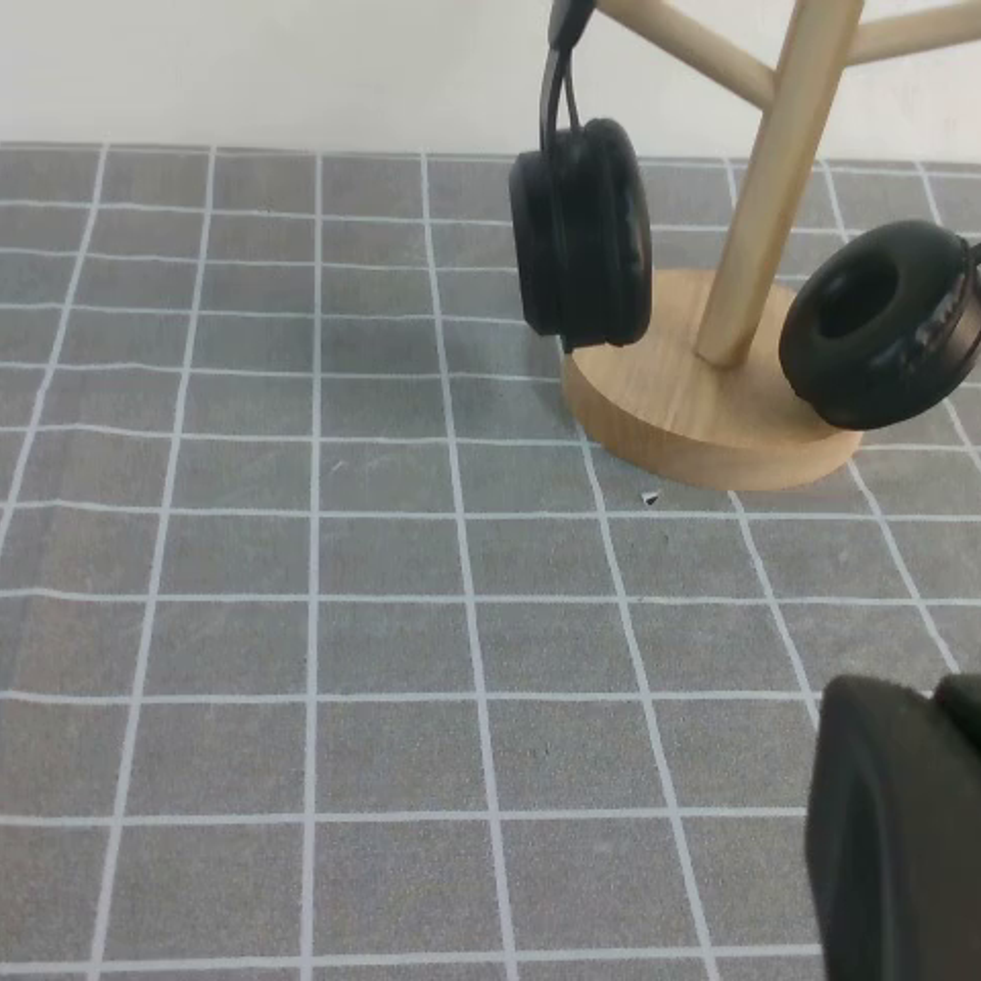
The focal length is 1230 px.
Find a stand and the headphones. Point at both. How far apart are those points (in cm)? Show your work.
Stand: pixel (679, 399), depth ≈ 43.9 cm
Headphones: pixel (587, 229), depth ≈ 36.6 cm
Offset in the image plane ≈ 6.0 cm
Depth offset = 43.9 - 36.6 = 7.3 cm
Total distance = sqrt(offset in the image plane^2 + depth offset^2) = sqrt(6.0^2 + 7.3^2) = 9.4 cm
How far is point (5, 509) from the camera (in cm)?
39.7
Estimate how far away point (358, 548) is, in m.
0.395
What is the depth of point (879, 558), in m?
0.410
